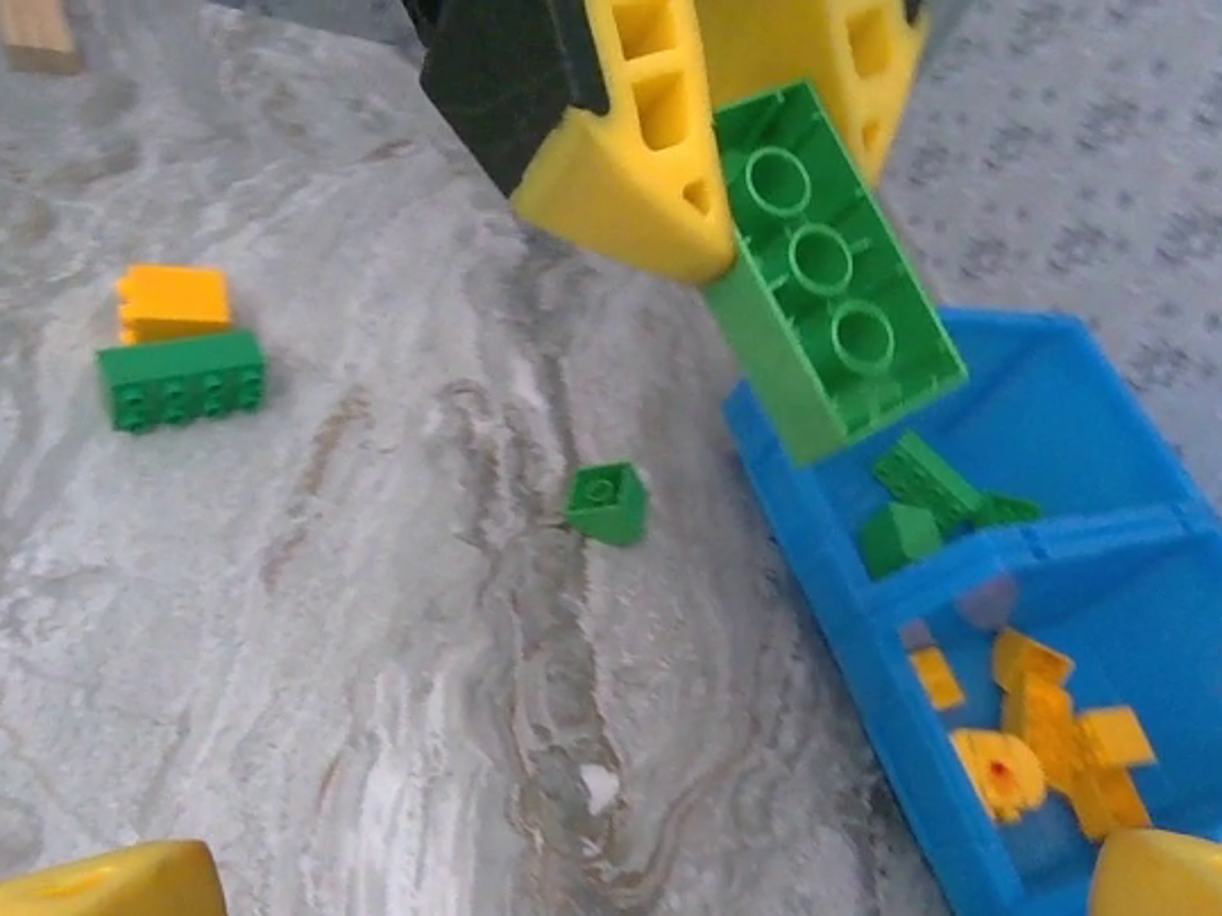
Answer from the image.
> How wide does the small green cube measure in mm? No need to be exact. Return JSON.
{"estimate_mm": 40}
